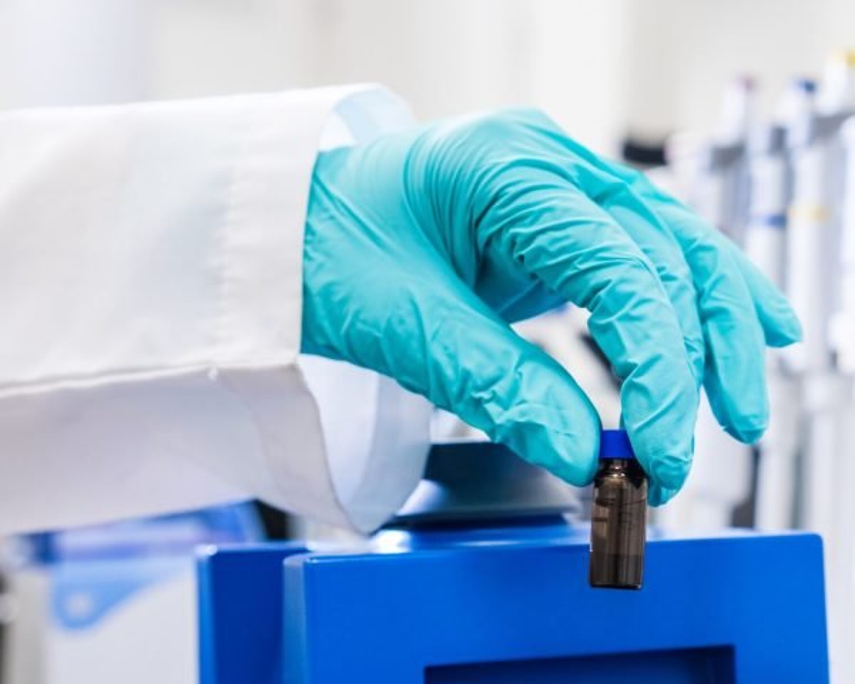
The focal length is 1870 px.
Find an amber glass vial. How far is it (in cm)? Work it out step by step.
Pixel: (617, 516)
Edges: (617, 587), (619, 431)
Apparent span = sqrt((619 - 617)**2 + (587 - 431)**2) = 156 px
Physical span ~ 3.5 cm
Depth = focal length * physical span / apparent span = 1870 * 3.5 / 156 = 42.0 cm
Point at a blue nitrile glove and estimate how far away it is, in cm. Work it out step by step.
Pixel: (520, 260)
Edges: (311, 204), (764, 379)
Apparent span = sqrt((764 - 311)**2 + (379 - 204)**2) = 486 px
Physical span ~ 12.1 cm
Depth = focal length * physical span / apparent span = 1870 * 12.1 / 486 = 46.6 cm
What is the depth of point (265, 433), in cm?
49.8
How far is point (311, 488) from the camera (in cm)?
50.4
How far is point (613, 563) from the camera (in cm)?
40.8
